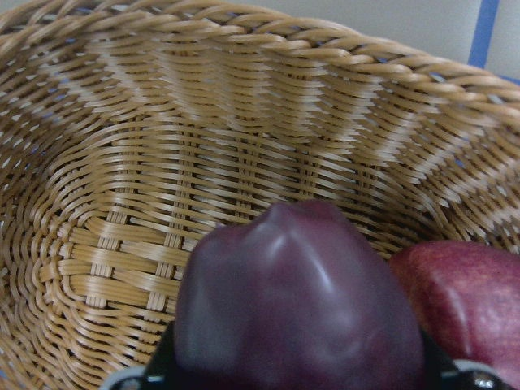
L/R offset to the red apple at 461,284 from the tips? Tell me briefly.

Laterally, the red apple at 461,284 lies away from the gripper tips by 0.060 m right.

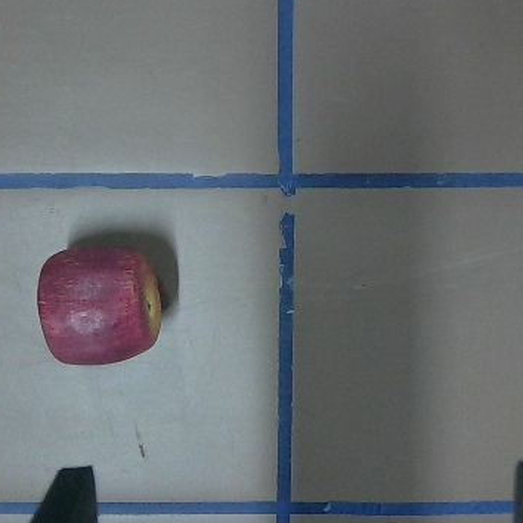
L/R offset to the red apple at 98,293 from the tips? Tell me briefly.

Laterally, the red apple at 98,293 lies away from the gripper tips by 0.103 m left.

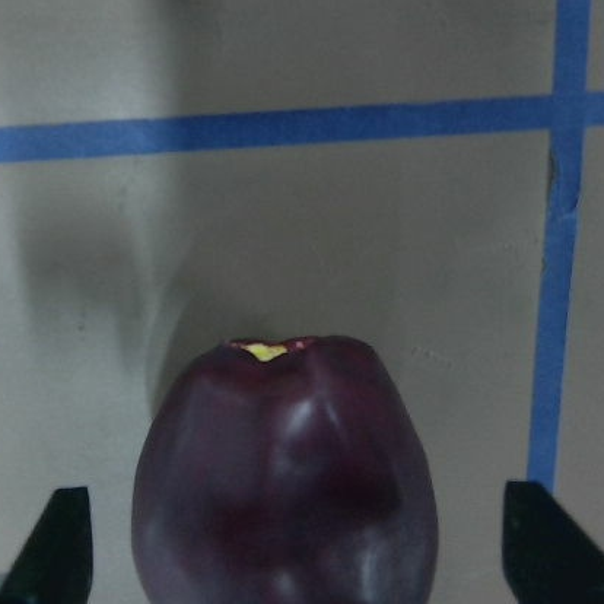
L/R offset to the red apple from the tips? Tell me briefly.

Laterally, the red apple lies away from the gripper tips by 0.002 m left.

